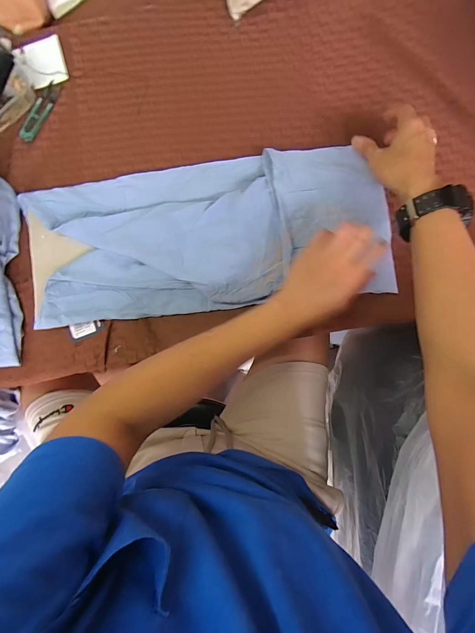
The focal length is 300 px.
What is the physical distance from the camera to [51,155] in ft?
1.49

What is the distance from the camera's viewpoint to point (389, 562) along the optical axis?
30.3 centimetres

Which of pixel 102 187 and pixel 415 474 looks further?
pixel 102 187

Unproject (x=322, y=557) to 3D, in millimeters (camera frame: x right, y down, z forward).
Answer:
(65, 186, 228)

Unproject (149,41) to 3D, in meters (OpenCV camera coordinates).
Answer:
(-0.139, -0.437, 0.468)

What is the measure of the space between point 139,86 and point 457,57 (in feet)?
1.55

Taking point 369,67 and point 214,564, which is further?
point 369,67

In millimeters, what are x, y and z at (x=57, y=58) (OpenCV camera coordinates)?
(-283, -406, 464)

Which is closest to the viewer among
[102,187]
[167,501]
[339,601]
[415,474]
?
[339,601]

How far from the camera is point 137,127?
0.46 metres

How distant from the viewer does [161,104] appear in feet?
1.52

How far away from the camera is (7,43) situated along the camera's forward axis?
42.8cm

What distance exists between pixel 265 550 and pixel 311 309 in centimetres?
22.7

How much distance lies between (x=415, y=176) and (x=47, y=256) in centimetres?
49.4

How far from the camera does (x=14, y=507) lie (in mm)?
204

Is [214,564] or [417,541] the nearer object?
[214,564]

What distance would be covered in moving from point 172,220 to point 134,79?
25.3 centimetres

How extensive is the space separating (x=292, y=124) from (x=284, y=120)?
0.01 meters

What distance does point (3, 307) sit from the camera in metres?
0.43

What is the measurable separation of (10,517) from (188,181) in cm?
42.1

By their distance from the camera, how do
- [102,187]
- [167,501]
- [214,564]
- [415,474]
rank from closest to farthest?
[214,564]
[167,501]
[415,474]
[102,187]

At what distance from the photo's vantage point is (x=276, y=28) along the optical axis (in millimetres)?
460

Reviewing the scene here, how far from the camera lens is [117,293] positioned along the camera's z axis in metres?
0.43
